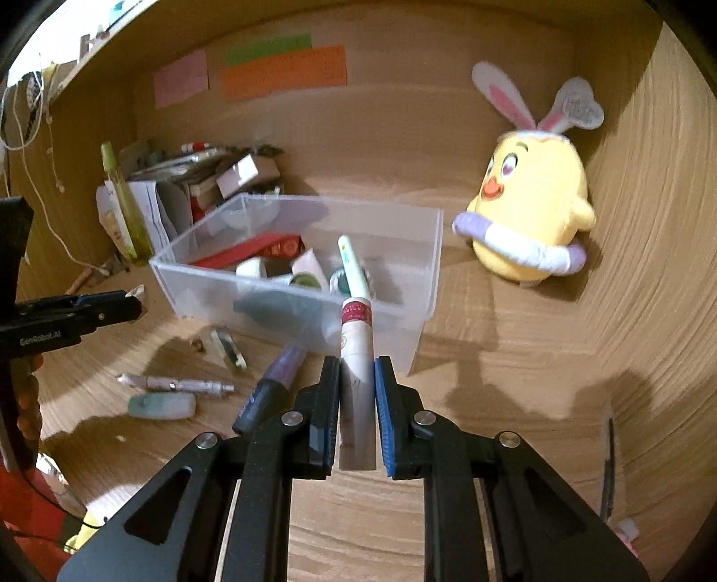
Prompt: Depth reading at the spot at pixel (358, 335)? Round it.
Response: 13 centimeters

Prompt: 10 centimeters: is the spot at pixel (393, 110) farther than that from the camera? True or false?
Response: true

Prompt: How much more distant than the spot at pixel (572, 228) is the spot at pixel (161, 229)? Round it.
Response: 12 centimeters

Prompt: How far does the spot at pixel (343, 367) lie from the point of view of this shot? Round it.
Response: 12 centimeters

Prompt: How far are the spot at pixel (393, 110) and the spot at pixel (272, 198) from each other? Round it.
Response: 20 centimeters

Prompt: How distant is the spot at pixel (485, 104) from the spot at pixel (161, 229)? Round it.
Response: 48 centimeters

